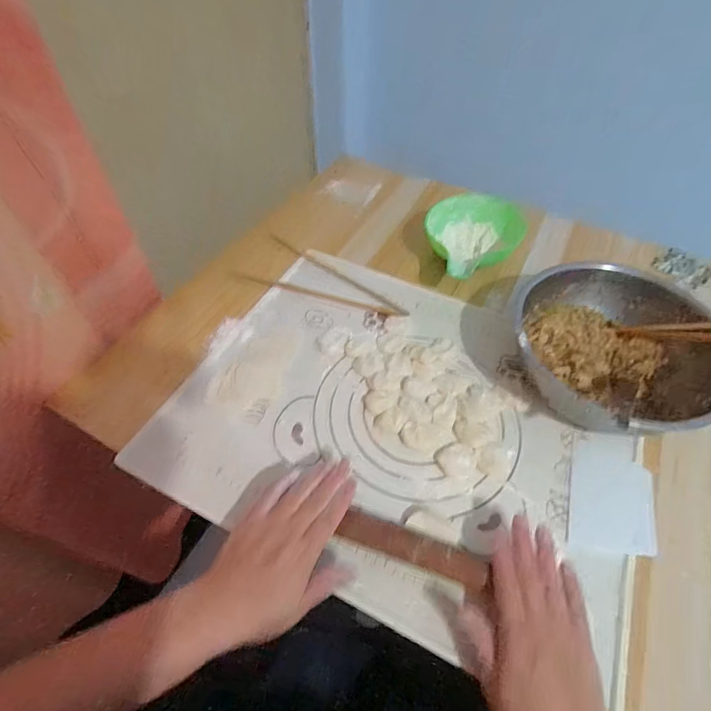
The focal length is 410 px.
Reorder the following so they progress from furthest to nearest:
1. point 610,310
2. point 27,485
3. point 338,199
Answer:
point 338,199, point 610,310, point 27,485

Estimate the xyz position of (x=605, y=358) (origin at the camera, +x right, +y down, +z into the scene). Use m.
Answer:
(0.309, 0.004, 0.508)

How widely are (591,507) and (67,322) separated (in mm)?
607

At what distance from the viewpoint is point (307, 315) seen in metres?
0.566

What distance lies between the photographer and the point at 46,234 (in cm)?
47.2

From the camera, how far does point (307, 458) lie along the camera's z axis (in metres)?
0.442

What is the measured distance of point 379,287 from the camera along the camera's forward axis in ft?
1.999

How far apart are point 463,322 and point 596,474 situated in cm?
23.9

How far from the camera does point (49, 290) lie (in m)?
0.442

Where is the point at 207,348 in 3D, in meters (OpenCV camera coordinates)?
(-0.191, -0.009, 0.530)

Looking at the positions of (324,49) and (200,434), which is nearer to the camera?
(200,434)

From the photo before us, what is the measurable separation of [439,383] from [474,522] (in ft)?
0.520

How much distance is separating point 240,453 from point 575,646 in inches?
13.24

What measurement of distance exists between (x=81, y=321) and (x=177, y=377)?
0.434ft

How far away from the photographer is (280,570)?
1.107ft

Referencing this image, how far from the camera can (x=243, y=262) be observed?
2.065 ft

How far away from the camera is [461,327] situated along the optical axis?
0.556 metres

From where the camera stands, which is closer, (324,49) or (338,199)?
(338,199)

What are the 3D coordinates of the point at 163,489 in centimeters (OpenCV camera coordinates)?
(-19.3, 13.4, 41.4)

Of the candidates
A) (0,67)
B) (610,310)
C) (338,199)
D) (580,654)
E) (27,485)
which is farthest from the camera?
(338,199)

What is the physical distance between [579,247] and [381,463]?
51.2 cm

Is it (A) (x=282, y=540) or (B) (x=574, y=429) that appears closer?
(A) (x=282, y=540)

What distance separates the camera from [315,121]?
111.9 centimetres
